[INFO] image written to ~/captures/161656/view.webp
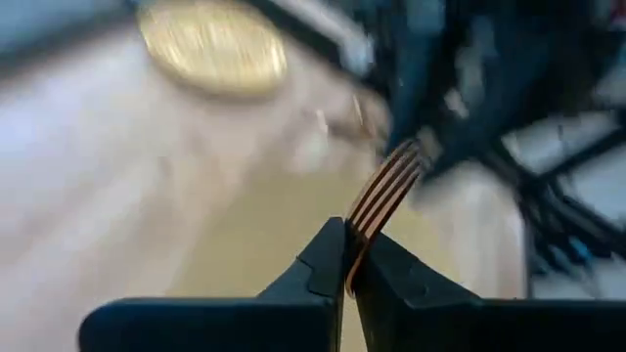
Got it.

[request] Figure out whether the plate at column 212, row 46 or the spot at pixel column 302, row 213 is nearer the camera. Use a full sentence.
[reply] Comparing the spot at pixel column 302, row 213 and the plate at column 212, row 46, the smaller distance from the camera belongs to the spot at pixel column 302, row 213.
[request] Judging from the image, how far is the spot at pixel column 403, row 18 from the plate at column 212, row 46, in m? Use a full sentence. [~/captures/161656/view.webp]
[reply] Measured point to point, the spot at pixel column 403, row 18 and the plate at column 212, row 46 are 0.393 metres apart.
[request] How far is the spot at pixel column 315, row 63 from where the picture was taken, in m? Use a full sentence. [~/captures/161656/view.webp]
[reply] The spot at pixel column 315, row 63 has a depth from the camera of 0.554 metres.
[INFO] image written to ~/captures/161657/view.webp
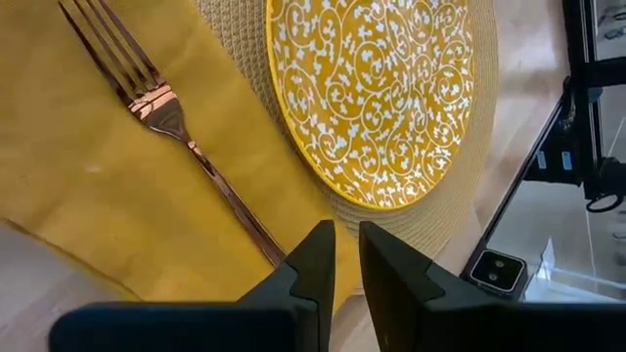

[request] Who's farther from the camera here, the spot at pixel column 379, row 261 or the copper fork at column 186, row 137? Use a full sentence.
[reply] Between the spot at pixel column 379, row 261 and the copper fork at column 186, row 137, the greater distance from the camera belongs to the copper fork at column 186, row 137.
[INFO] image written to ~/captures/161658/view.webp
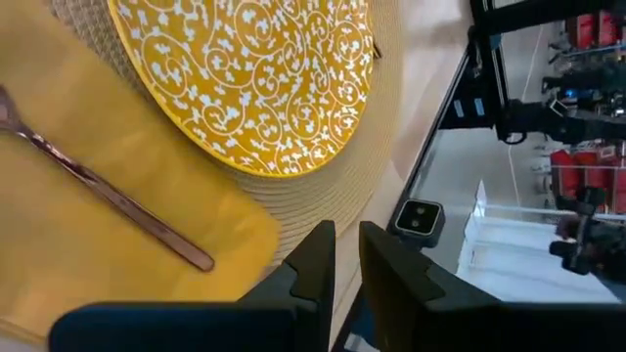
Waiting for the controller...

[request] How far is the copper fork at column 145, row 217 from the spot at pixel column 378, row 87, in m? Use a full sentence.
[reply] Taking depth into account, the copper fork at column 145, row 217 and the spot at pixel column 378, row 87 are 0.260 metres apart.
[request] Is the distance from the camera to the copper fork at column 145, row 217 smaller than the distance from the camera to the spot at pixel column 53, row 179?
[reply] no
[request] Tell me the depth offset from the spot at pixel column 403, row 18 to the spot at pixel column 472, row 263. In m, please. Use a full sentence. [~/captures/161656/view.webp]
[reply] Depth-wise, the spot at pixel column 472, row 263 exceeds the spot at pixel column 403, row 18 by 0.331 metres.
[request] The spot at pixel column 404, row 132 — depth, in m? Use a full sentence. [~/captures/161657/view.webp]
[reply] The estimated depth of the spot at pixel column 404, row 132 from the camera is 0.252 metres.
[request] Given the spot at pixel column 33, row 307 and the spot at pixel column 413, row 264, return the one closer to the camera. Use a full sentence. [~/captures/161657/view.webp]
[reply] For the spot at pixel column 33, row 307 versus the spot at pixel column 413, row 264, closer to the camera is the spot at pixel column 413, row 264.
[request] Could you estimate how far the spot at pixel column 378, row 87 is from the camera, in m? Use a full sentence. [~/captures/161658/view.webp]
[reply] In camera coordinates, the spot at pixel column 378, row 87 has a depth of 0.336 metres.
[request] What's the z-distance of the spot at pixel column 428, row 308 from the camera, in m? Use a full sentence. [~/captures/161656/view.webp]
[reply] The range from the camera to the spot at pixel column 428, row 308 is 0.049 metres.
